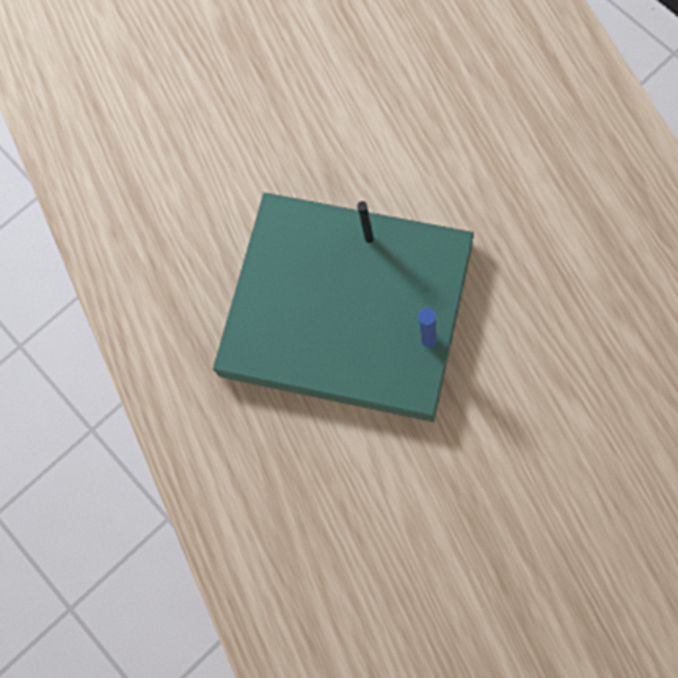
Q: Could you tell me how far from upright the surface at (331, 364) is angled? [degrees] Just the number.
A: 90
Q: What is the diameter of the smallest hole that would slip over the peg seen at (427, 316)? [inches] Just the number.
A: 0.3
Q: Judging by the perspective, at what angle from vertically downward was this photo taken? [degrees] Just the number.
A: 17
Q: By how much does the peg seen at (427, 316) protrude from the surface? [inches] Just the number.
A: 1.4
